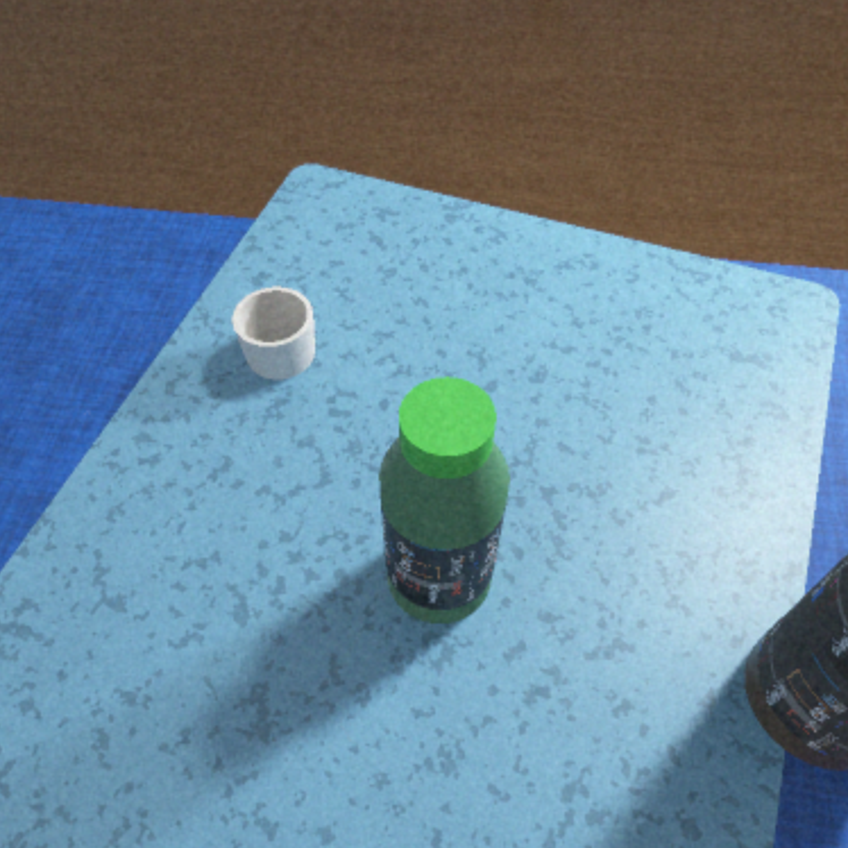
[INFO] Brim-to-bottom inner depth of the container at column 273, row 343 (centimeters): 2.5
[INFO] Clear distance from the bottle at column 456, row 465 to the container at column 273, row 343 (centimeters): 10.6
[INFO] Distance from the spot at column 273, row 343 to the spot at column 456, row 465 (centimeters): 16.8
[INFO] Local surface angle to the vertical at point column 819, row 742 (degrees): 0
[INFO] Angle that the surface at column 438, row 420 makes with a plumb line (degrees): 90
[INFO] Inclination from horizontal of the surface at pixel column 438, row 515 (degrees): 67
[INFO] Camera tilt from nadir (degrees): 36
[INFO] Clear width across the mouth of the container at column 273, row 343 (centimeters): 3.4
